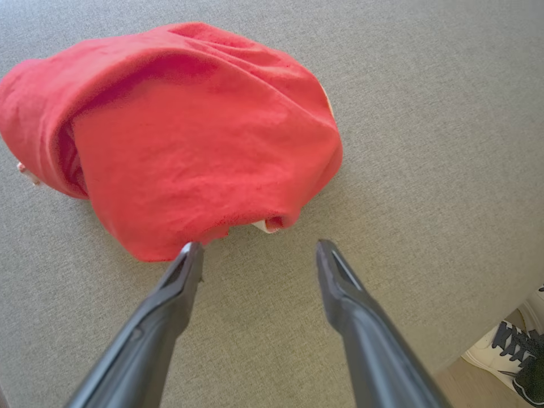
the point at (358, 41) vs the point at (235, 235) nearer: point at (235, 235)
the seat at (460, 141) depth from viewpoint (cm): 28
measured depth of the point at (519, 82) (cm): 31
closer: the point at (465, 167) or the point at (226, 105): point at (226, 105)
viewer distance to the point at (149, 171) (cm): 14
distance from camera to the point at (372, 21) (cm): 30
3D distance between the point at (519, 82) and the point at (372, 21) (cm): 17
